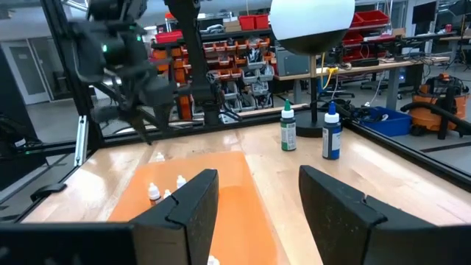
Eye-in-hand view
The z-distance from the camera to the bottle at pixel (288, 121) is fifty-four centimetres.
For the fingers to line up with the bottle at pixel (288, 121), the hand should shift eleven centimetres right.
